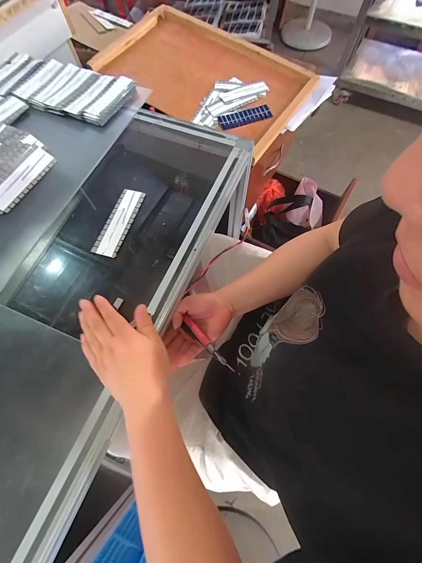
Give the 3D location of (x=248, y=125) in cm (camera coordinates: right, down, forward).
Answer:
(8.5, -35.8, 56.8)

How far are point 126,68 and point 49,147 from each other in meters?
0.35

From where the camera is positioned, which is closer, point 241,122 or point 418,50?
point 241,122

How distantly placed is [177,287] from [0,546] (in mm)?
322

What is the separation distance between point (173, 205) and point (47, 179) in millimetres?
254

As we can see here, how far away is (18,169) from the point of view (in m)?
0.41

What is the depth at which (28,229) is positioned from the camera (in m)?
0.39

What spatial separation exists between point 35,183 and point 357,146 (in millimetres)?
1725

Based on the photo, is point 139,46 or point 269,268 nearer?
point 269,268

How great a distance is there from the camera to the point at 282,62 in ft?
2.04

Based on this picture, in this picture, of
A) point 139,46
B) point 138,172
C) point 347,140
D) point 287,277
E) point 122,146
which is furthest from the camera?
point 347,140

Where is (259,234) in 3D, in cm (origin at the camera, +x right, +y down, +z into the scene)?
(20.3, -19.6, 103.5)

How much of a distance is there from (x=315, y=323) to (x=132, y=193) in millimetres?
351

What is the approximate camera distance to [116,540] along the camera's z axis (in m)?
0.64

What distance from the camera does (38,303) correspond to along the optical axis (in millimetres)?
350

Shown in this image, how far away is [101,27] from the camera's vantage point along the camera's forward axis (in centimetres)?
102.6

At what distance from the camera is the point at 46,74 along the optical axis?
53.5 centimetres

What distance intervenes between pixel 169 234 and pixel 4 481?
19.37 inches

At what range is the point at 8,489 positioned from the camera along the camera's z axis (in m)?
0.27

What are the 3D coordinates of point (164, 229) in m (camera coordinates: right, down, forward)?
(-0.113, -0.128, 0.608)

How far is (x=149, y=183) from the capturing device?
0.55m

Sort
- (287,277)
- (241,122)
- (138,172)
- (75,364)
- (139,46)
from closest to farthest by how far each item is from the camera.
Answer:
(75,364), (287,277), (138,172), (241,122), (139,46)

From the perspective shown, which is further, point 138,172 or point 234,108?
point 234,108
